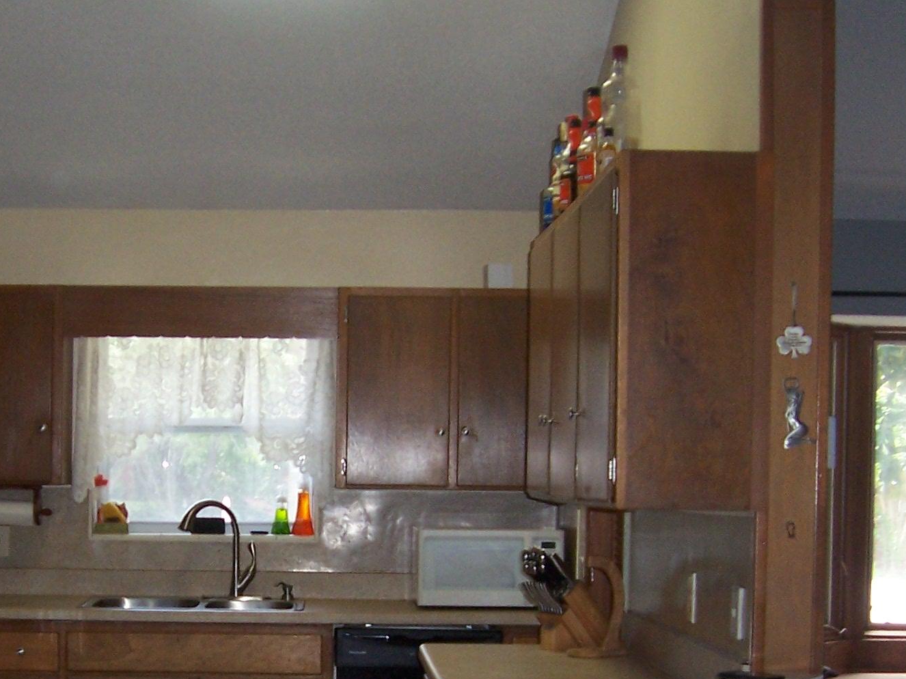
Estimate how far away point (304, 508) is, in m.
7.28
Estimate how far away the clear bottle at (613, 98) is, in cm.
421.0
